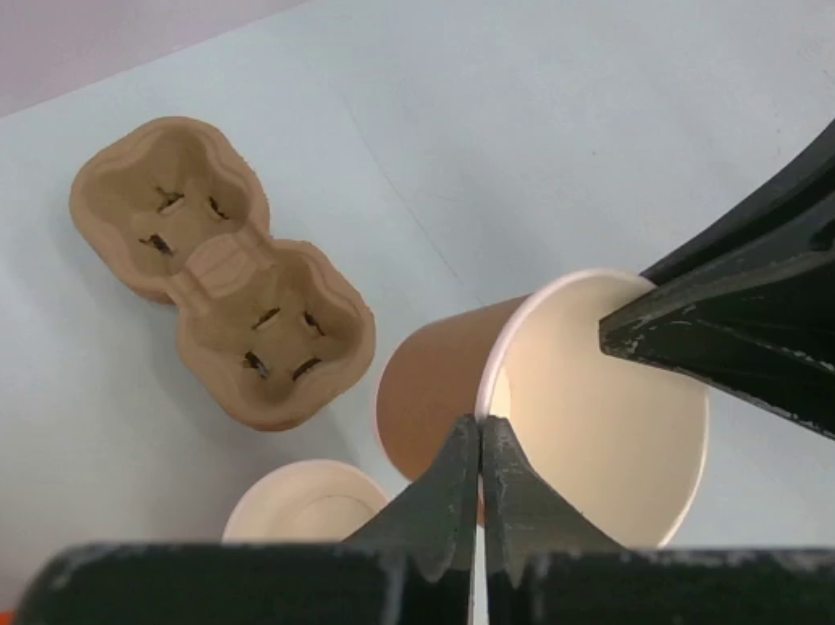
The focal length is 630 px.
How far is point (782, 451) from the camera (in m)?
0.46
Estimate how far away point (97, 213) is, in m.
0.39
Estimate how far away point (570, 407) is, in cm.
21.8
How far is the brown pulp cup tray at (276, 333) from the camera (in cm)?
39.9
